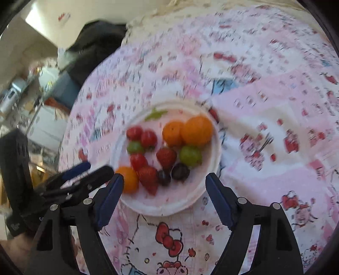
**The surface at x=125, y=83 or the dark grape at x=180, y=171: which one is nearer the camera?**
dark grape at x=180, y=171

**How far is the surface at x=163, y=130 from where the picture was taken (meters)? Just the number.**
0.200

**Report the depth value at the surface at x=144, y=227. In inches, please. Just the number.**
6.8

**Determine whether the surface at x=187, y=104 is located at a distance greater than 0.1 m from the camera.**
Yep.

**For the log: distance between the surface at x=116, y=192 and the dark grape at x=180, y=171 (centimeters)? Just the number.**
10.3

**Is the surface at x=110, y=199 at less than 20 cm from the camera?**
Yep.

